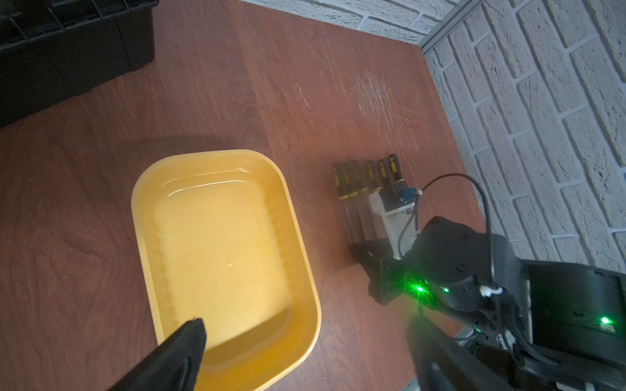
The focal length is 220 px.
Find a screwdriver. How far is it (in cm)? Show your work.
Pixel: (342, 188)
Opposite edges: (336, 163), (354, 241)
Apparent size = sqrt((354 - 336)**2 + (241 - 163)**2) = 80 px
Real size ~ 14.4 cm
Distance = focal length * real size / apparent size = 220 * 14.4 / 80 = 39.6 cm
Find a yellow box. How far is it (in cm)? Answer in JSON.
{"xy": [225, 261], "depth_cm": 29.5}
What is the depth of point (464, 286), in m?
0.18
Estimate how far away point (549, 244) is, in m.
0.57
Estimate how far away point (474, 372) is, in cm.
6.2
